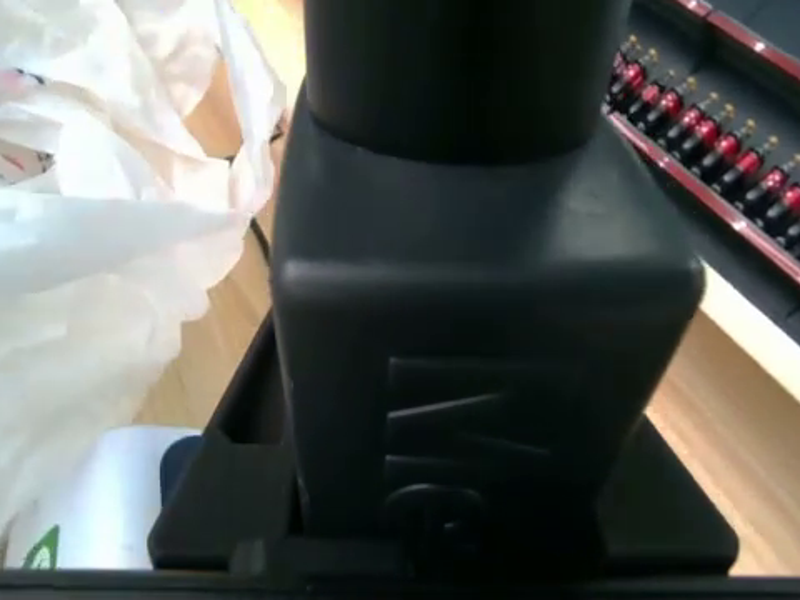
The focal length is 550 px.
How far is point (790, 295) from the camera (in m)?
1.481
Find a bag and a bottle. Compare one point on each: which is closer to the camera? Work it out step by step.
Bag: pixel (45, 215), depth ~ 10.6 cm
Bottle: pixel (749, 164), depth ~ 161.7 cm
Depths: 10.6 < 161.7
Closer to the camera: bag
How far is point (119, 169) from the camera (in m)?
0.259
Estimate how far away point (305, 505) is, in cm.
6.8
